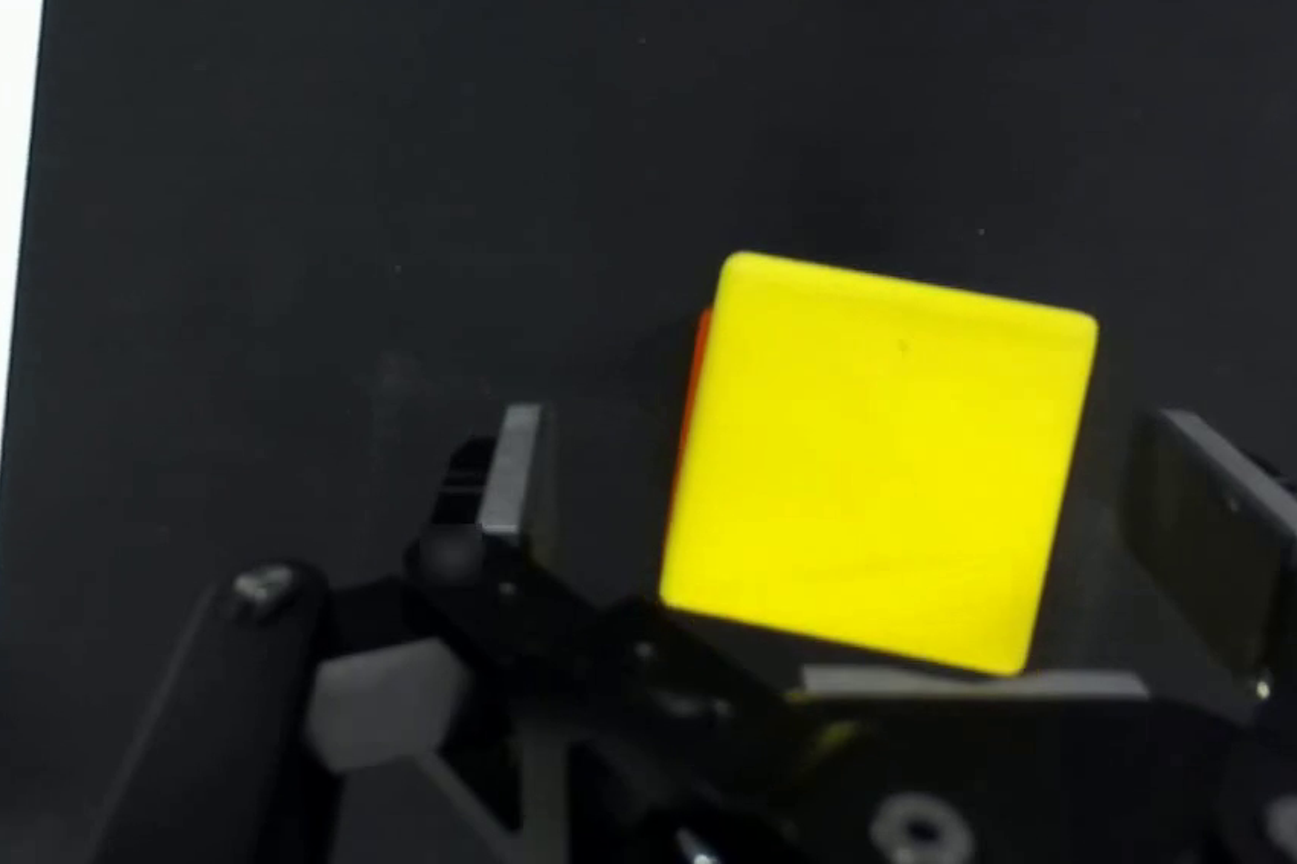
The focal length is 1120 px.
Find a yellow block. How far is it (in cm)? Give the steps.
Location: (893, 388)
Edge pixels: (691, 422), (1060, 498)
Span in pixels = √((1060 − 691)² + (498 − 422)²) = 377 px
Physical span ≈ 5.6 cm
Distance from the camera = focal length × physical span ÷ span in pixels = 1120 × 5.6 ÷ 377 = 16.6 cm
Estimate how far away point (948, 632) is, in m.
0.170
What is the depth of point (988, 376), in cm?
16.5
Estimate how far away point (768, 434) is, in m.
0.170
